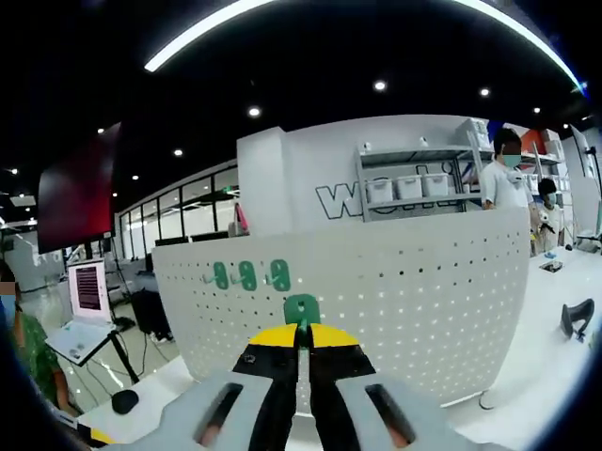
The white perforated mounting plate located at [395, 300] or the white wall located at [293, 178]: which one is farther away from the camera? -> Of the white perforated mounting plate located at [395, 300] and the white wall located at [293, 178], the one farther from the camera is the white wall.
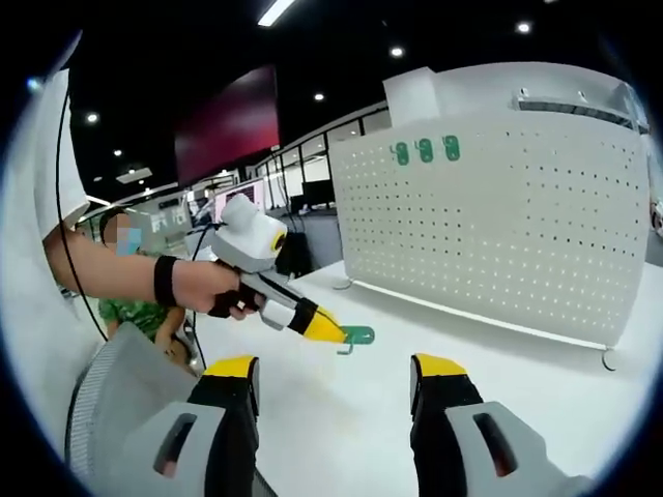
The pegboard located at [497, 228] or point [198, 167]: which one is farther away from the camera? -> Of the pegboard located at [497, 228] and point [198, 167], the one farther from the camera is point [198, 167].
